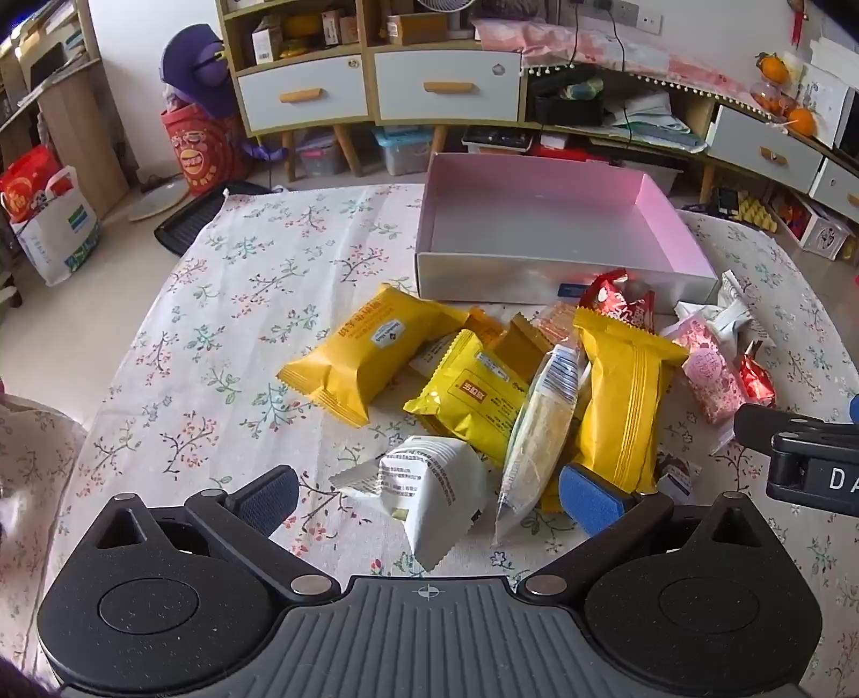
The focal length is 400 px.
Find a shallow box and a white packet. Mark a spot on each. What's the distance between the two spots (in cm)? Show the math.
Shallow box: at (537, 269), depth ~ 27.8 cm
White packet: at (430, 489), depth ~ 17.4 cm
Offset in the image plane ~ 14.9 cm
Depth offset = 27.8 - 17.4 = 10.4 cm
Straight-line distance = sqrt(offset in the image plane**2 + depth offset**2) = sqrt(14.9**2 + 10.4**2) = 18.2 cm
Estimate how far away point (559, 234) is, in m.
0.366
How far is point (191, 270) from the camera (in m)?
0.368
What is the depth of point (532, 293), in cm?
29.8
